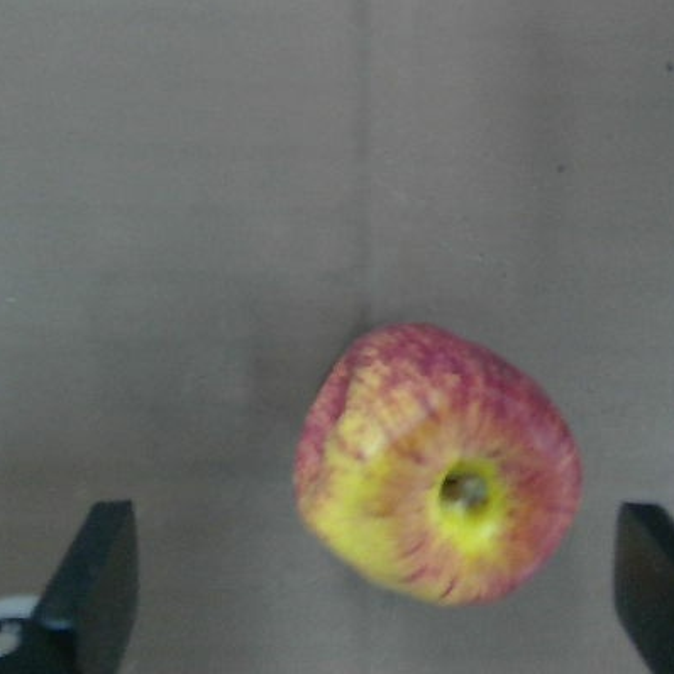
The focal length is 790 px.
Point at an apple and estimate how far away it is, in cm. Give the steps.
Location: (437, 471)
Endpoints: (314, 404), (562, 535)
Size in pixels = √((562 - 314)² + (535 - 404)²) = 280 px
Physical size ≈ 6.8 cm
Depth = focal length · physical size / size in pixels = 790 · 6.8 / 280 = 19.2 cm
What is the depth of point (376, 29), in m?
0.237
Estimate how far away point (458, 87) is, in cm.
24.0
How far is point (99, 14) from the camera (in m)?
0.231
